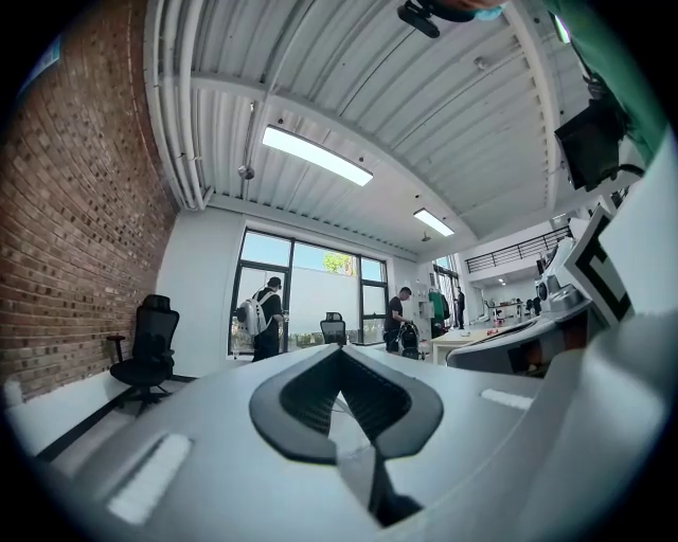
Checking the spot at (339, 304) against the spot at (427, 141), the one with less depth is the spot at (427, 141).
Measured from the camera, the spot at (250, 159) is 1.6 m away.
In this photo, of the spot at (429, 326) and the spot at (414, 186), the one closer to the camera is the spot at (414, 186).
